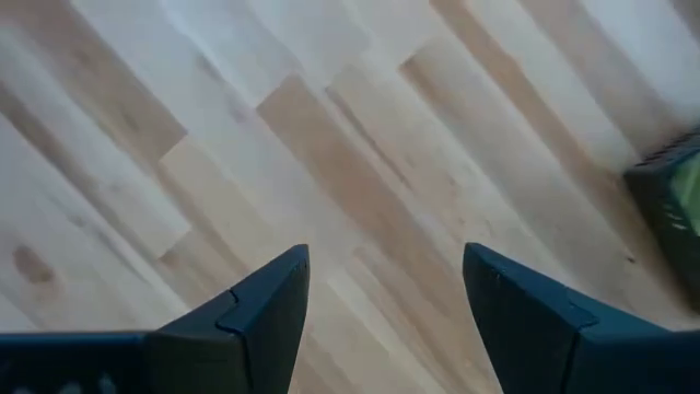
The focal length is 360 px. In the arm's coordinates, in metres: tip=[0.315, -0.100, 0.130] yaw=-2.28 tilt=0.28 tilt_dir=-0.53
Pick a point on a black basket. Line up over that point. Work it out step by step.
Black basket: pixel (673, 186)
Spot straight below the gripper: (381, 207)
Error right in the image: about 0.184 m
Error up in the image: about 0.016 m
Image right, in the arm's axes = (cos(yaw), sin(yaw)) = (cos(-2.28), sin(-2.28)) = (-0.651, -0.759)
Image up, in the arm's axes = (-sin(yaw), cos(yaw)) = (0.759, -0.651)
Move = error right * image right + error up * image up = 0.184 * (-0.651, -0.759) + 0.016 * (0.759, -0.651) = (-0.108, -0.150) m
Target = tip + move = (0.315, -0.100) + (-0.108, -0.150) = (0.207, -0.250) m
Length of the move = sqrt((-0.108)^2 + (-0.150)^2) = 0.185 m
Lined up before moving (within 0.02 m)? 0.185 >= 0.02, so no
